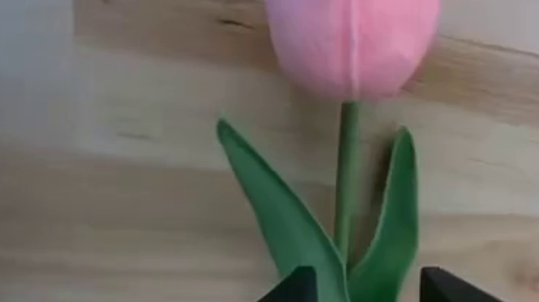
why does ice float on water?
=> ice is less dense than liquid water because water expands when it freezes.
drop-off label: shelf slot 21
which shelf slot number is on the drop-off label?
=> 21
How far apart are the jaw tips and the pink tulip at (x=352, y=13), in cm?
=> 6.0cm
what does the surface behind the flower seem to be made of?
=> it looks like light-colored wood with visible grain.
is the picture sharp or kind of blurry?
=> kind of blurry and soft
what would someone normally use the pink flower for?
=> decoration, like in a vase
